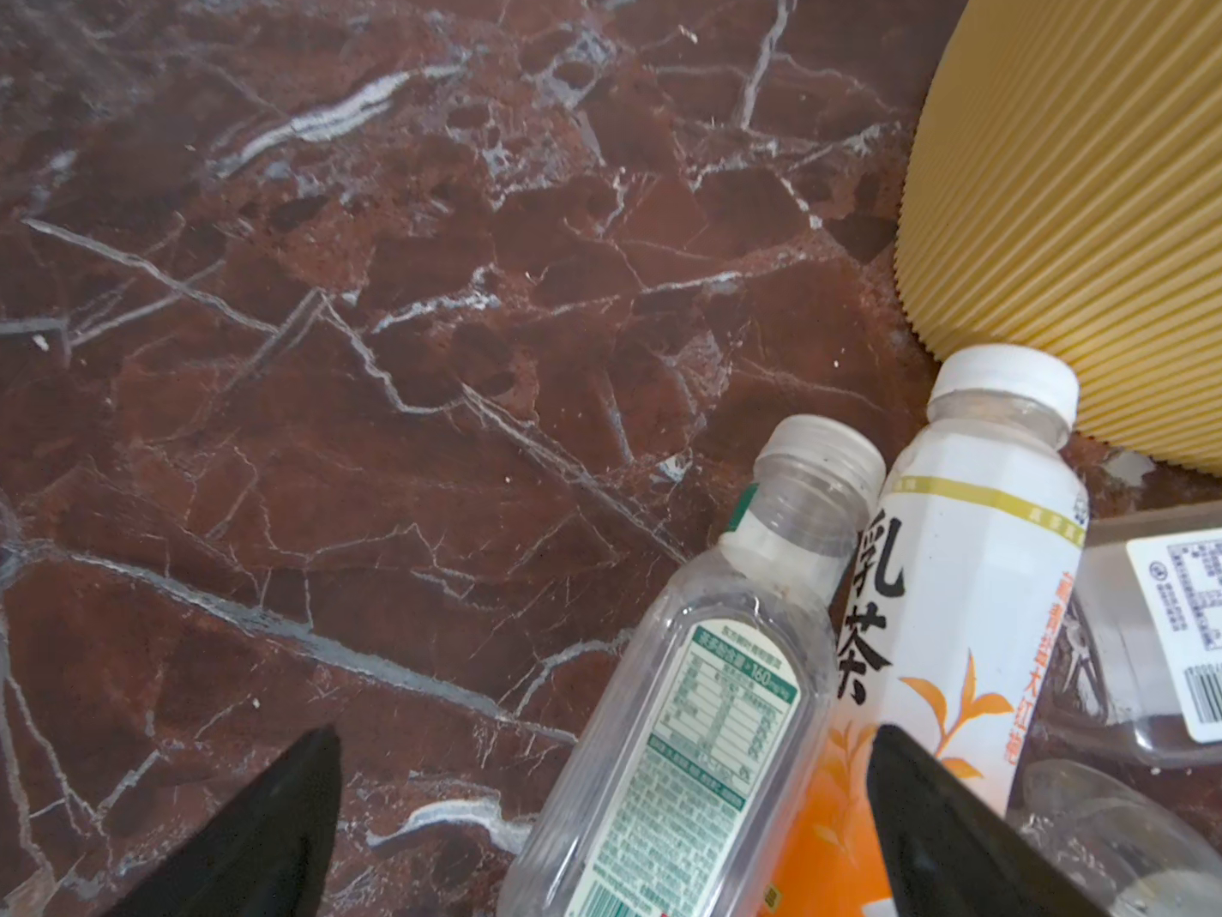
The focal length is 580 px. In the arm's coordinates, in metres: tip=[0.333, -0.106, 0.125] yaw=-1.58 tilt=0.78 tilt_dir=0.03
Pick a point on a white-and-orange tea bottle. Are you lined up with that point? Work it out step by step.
White-and-orange tea bottle: pixel (942, 635)
Where the gripper would land if lowered straight down: (606, 718)
Offset right in the picture ~ 0.091 m
Offset up in the picture ~ 0.018 m
Picture right, in the arm's axes = (cos(yaw), sin(yaw)) = (cos(-1.58), sin(-1.58)) = (-0.009, -1.000)
Picture up, in the arm's axes = (-sin(yaw), cos(yaw)) = (1.000, -0.009)
Move = offset right * picture right + offset up * picture up = 0.091 * (-0.009, -1.000) + 0.018 * (1.000, -0.009) = (0.017, -0.091) m
New position = tip + move = (0.333, -0.106) + (0.017, -0.091) = (0.350, -0.197) m
Distance to move = sqrt(0.017**2 + (-0.091)**2) = 0.093 m
Lined up (within 0.02 m)? 0.093 >= 0.02, so no
